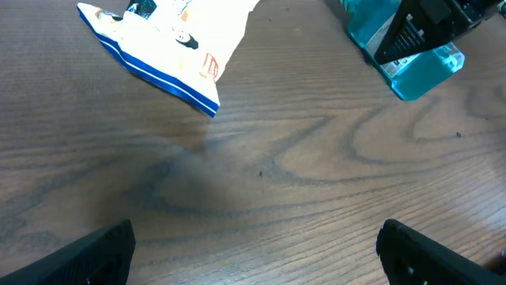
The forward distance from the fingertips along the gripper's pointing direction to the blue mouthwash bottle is 25 cm.
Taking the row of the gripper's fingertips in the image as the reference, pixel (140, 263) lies below it.
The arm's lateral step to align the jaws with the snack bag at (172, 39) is 6 cm to the left.
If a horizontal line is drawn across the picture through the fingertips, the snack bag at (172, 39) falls above it.
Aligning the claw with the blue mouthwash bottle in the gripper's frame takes 19 cm to the right and 1 cm up.
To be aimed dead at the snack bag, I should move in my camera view up.
